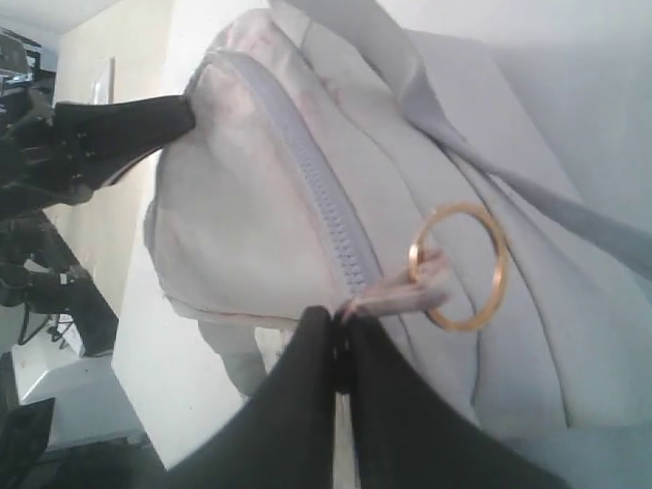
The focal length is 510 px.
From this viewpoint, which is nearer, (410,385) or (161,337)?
(410,385)

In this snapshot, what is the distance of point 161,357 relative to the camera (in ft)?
2.393

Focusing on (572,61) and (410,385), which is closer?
(410,385)

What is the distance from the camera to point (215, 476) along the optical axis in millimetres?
61

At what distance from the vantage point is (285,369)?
0.091 meters

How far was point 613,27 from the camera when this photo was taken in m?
0.285

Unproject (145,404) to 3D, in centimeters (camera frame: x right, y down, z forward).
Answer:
(-25.7, 22.8, 74.5)

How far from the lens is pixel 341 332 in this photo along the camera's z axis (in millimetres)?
107

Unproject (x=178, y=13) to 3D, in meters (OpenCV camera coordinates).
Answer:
(-0.257, -0.404, 0.885)

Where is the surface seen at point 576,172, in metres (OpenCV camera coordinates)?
(0.143, -0.041, 0.292)

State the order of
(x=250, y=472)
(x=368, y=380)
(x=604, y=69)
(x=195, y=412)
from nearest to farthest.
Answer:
(x=250, y=472)
(x=368, y=380)
(x=604, y=69)
(x=195, y=412)

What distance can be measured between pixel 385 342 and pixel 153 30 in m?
1.046

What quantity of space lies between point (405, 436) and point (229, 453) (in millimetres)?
23

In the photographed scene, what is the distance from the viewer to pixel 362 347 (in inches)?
3.80

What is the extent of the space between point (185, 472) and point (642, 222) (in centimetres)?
26.9

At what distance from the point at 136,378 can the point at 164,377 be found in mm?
106

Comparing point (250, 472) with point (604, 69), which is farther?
point (604, 69)

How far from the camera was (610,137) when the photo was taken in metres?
0.279

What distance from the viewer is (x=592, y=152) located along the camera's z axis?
11.25 inches

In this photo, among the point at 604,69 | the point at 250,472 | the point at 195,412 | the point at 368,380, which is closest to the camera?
the point at 250,472

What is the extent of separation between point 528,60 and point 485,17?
0.056m

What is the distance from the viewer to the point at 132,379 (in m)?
0.804

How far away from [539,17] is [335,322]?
30.0 cm
